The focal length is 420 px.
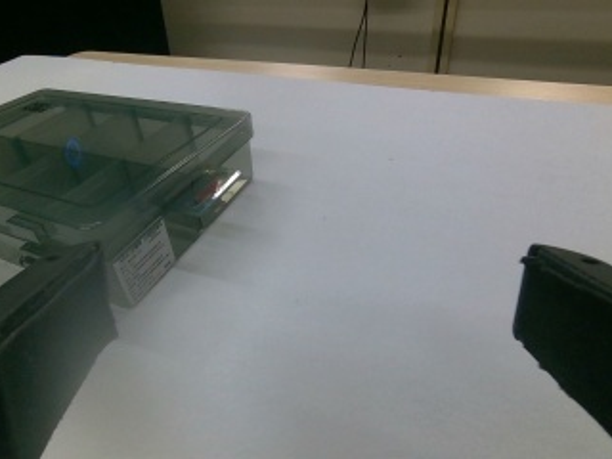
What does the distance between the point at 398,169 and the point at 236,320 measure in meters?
0.154

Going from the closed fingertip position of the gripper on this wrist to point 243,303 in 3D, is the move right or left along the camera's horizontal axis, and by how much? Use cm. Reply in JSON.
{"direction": "left", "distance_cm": 2.9}

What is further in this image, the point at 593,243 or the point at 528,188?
the point at 528,188

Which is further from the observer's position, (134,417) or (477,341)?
(477,341)

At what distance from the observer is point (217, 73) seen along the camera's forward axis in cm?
45.1

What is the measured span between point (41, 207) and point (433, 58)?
4.764ft

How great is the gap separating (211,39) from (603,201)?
162.7 centimetres

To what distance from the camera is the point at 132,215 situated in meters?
0.180

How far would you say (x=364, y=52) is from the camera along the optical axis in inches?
57.09

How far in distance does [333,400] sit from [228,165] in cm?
14.0

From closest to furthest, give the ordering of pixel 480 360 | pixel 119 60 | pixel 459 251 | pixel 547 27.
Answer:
pixel 480 360
pixel 459 251
pixel 119 60
pixel 547 27

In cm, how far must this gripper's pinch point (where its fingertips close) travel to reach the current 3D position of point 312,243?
11.3

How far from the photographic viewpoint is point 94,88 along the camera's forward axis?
0.445 m

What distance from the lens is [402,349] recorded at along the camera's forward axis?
172 mm

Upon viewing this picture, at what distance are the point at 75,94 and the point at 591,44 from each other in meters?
1.432

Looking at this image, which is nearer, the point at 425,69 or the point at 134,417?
the point at 134,417

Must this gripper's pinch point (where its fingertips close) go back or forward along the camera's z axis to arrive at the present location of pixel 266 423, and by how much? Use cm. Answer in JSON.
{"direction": "forward", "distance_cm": 3.7}

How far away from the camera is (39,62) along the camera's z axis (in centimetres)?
54.7

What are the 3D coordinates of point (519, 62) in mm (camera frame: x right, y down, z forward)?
(658, -520, 1337)

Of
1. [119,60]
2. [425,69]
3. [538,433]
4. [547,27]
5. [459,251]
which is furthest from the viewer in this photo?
[425,69]

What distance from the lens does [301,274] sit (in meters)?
0.208

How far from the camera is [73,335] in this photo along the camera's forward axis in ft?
0.236

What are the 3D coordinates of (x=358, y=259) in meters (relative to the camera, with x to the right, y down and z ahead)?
(0.026, 0.015, 0.214)

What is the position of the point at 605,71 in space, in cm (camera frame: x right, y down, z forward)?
(86.9, -46.1, 127.6)

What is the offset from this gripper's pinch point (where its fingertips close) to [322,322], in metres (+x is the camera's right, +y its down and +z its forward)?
(0.007, 0.035, 0.071)

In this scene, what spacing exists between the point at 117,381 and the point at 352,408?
0.094 m

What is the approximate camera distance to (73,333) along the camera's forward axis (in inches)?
2.83
